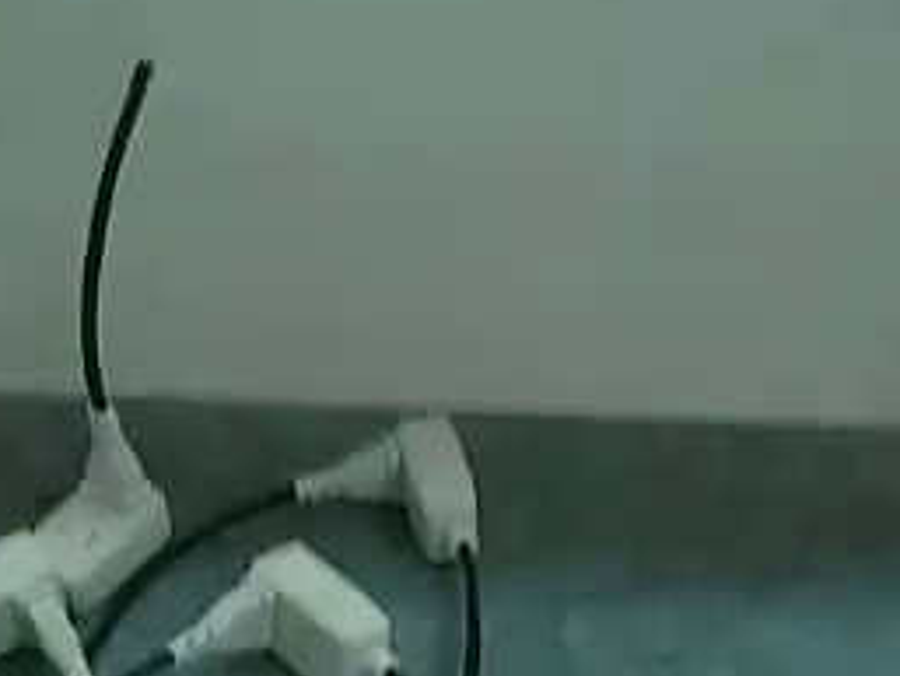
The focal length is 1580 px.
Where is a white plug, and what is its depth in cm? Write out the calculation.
Position in the image: (295, 607)
Edge pixels: (219, 599), (390, 637)
Span in the image = √((390 - 219)² + (637 - 599)²) = 175 px
Actual span ≈ 5.4 cm
Distance from the camera = focal length · actual span / span in the image = 1580 · 5.4 / 175 = 48.8 cm
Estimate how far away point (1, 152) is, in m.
0.540
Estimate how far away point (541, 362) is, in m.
0.595
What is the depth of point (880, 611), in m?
0.523
